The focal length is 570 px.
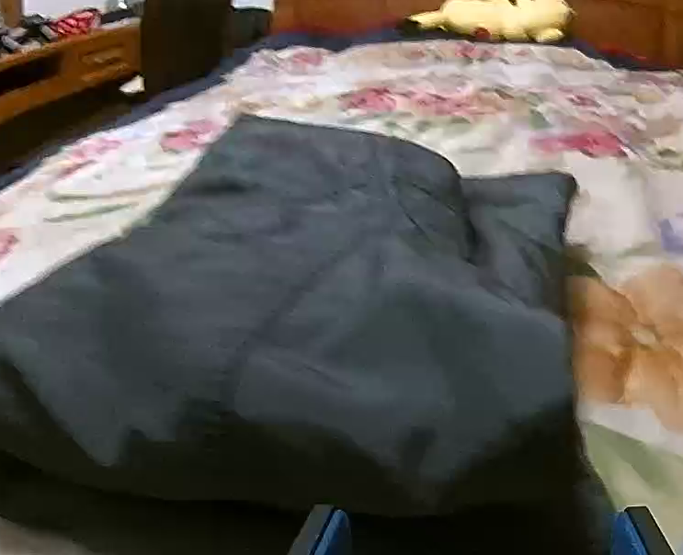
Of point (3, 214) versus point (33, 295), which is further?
point (3, 214)

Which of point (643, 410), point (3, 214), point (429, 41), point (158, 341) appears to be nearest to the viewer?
point (158, 341)

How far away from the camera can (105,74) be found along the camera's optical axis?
1.731 meters

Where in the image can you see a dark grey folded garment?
(292, 319)

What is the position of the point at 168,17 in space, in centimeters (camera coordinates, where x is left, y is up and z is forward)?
(47.0, 66.8, 134.6)

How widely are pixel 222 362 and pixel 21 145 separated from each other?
1.723 meters

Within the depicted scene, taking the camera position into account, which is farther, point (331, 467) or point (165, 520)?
point (165, 520)

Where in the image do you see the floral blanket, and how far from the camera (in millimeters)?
(678, 337), 253 millimeters

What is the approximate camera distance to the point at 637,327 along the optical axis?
0.861 feet

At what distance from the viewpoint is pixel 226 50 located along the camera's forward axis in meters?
1.653

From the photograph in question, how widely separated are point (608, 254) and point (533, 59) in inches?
50.32

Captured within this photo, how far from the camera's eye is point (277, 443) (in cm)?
12.9

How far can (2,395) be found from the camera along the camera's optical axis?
0.530 ft

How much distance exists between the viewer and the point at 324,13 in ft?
6.159

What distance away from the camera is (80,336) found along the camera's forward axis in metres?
0.168

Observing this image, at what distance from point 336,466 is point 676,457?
139mm

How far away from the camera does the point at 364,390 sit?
0.130 metres

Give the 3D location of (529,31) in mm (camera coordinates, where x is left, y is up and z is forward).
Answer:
(-495, 729, 1519)

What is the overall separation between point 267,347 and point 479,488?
0.062 meters
